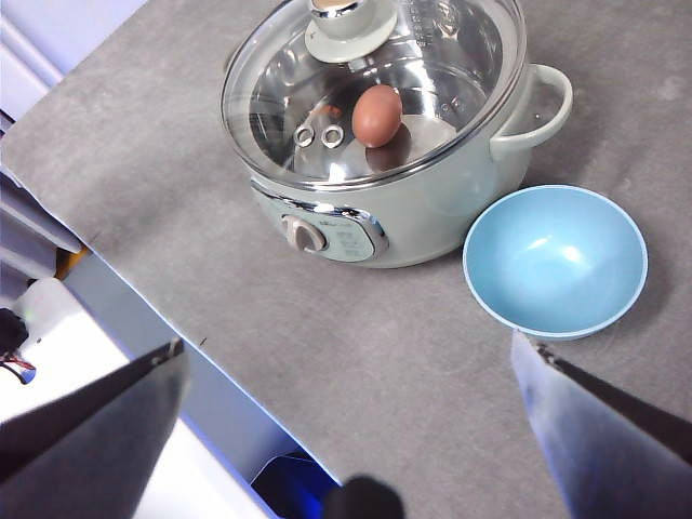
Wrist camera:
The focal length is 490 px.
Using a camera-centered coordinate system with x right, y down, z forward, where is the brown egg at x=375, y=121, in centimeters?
[1.8, -11.6, 41.5]
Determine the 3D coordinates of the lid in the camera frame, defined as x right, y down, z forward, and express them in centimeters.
[8.4, -17.9, 43.0]
